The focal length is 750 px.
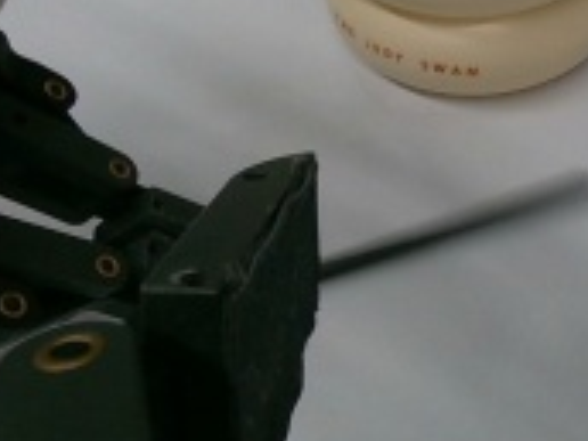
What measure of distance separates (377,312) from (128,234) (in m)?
0.065

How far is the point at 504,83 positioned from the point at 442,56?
0.021 metres

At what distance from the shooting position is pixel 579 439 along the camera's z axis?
16.8 centimetres

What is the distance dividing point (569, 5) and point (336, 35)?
0.293ft

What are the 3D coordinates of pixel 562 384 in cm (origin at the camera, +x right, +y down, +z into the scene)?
(6.5, 4.0, 17.5)

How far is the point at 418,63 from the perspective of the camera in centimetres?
21.8

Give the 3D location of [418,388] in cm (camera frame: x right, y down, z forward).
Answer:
(3.1, 4.1, 18.5)

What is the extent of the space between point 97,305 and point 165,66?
126 mm

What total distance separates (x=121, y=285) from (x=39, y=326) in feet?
0.062

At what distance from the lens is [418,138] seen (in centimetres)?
22.9

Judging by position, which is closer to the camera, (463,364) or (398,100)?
(463,364)

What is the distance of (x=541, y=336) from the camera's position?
18.3cm

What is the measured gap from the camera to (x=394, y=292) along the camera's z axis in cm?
20.2

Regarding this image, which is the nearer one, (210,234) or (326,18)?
(210,234)

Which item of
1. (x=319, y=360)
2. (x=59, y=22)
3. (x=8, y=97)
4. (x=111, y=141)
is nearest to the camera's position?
(x=8, y=97)

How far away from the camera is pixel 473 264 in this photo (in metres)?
0.200

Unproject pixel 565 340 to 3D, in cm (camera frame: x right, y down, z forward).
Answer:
(6.8, 3.1, 18.1)

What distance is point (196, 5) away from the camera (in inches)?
11.45

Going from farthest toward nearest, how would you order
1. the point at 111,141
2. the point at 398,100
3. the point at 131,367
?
the point at 111,141, the point at 398,100, the point at 131,367

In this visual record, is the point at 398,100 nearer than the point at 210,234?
No

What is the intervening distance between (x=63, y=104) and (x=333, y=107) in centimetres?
9.1

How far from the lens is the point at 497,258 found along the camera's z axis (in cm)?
19.9

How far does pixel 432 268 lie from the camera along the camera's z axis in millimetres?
202
